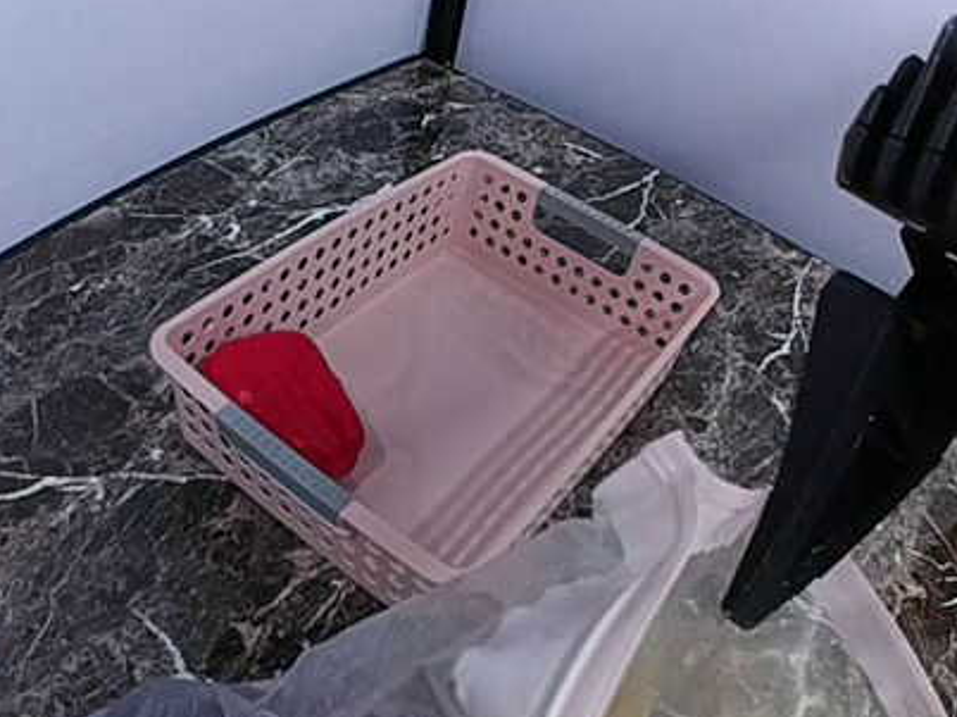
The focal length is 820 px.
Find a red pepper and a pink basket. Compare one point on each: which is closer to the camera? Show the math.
Red pepper: pixel (277, 377), depth ≈ 40.9 cm
Pink basket: pixel (501, 325), depth ≈ 56.7 cm
Compare the depths: 40.9 < 56.7
Closer: red pepper
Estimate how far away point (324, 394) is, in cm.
42.4
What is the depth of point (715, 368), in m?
0.591
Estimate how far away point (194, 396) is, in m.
0.368
